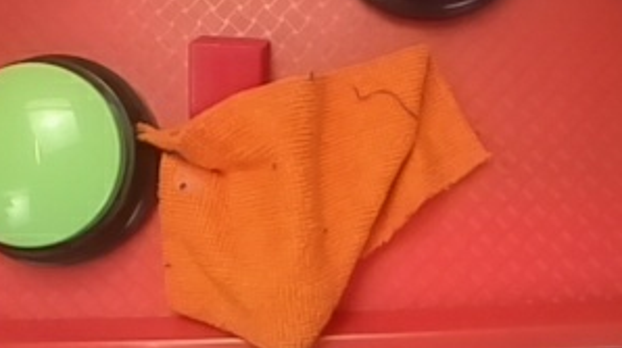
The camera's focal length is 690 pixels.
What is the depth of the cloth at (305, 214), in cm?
29.4
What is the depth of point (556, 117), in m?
0.302
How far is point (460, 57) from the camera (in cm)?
30.3
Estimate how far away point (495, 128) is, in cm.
30.1
